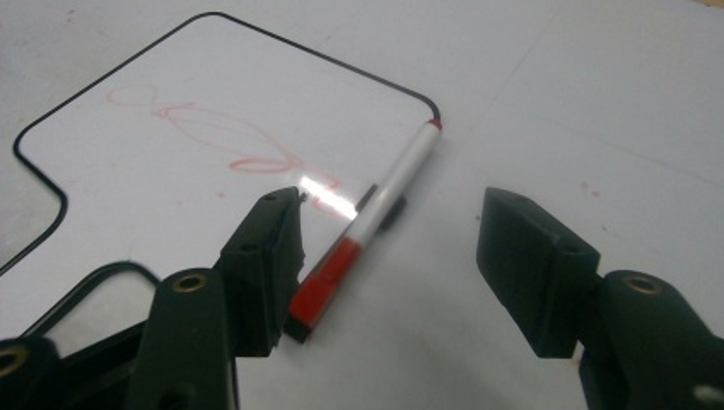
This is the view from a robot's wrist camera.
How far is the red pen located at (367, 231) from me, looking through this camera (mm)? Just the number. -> 160
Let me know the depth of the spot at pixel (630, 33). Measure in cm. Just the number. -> 23.2
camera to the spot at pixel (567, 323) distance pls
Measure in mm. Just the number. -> 76
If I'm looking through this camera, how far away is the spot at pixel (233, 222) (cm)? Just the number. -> 17.4
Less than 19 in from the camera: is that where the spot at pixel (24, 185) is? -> Yes.
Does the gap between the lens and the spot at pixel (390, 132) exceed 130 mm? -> Yes.
